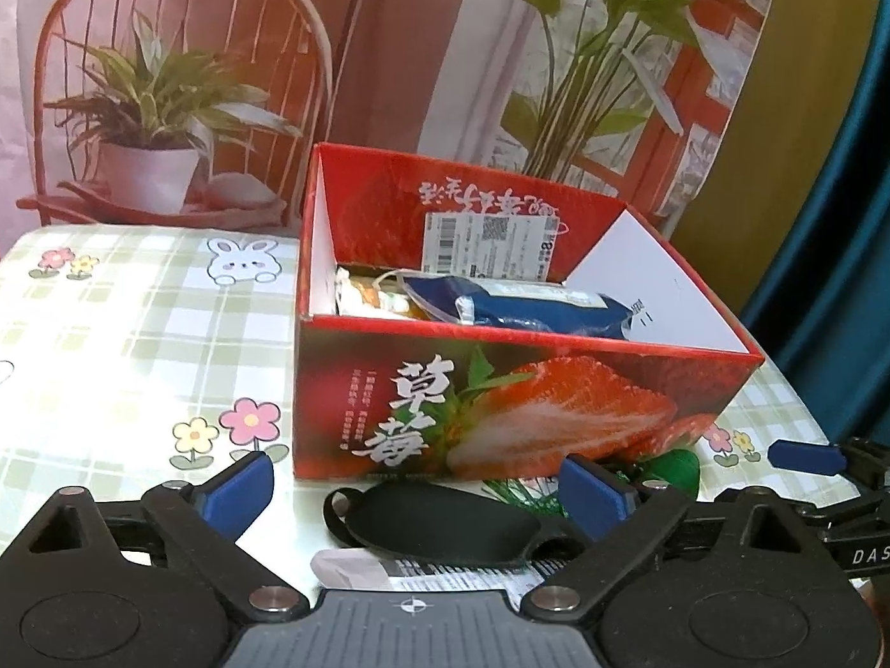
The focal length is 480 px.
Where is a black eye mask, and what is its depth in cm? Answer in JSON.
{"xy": [442, 522], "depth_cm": 24.8}
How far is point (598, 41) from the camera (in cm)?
45.3
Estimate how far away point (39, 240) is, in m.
0.396
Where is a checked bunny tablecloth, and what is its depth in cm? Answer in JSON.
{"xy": [72, 329], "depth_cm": 31.9}
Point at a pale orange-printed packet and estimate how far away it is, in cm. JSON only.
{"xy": [369, 296], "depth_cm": 38.2}
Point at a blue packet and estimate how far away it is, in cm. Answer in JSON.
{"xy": [525, 303], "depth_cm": 30.7}
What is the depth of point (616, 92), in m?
0.500
